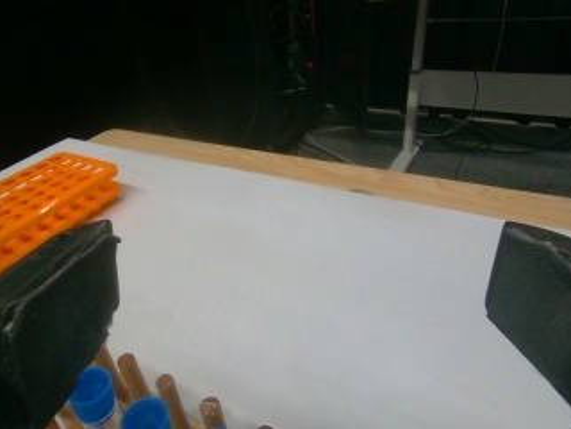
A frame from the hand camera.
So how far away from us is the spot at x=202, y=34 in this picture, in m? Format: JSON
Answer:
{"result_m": 1.518}
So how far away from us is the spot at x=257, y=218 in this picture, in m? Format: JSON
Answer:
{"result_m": 0.441}
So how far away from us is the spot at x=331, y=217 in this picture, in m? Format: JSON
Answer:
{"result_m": 0.433}
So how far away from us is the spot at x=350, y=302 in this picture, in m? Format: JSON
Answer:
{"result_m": 0.331}
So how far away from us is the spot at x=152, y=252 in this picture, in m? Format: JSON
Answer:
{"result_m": 0.405}
